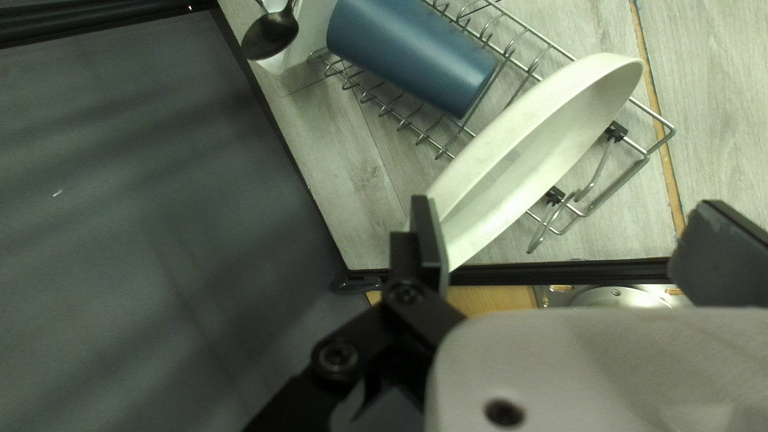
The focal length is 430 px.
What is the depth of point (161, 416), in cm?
49.2
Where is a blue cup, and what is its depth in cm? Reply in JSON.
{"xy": [390, 35], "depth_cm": 39.3}
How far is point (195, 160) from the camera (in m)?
0.60
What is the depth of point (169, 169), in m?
0.57
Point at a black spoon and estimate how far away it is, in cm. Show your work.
Pixel: (270, 35)
Edge pixels: (248, 30), (298, 30)
Size in the image = 298 - 248 = 50 px
Physical size ~ 4.4 cm
Distance = focal length * physical size / size in the image = 430 * 4.4 / 50 = 37.8 cm
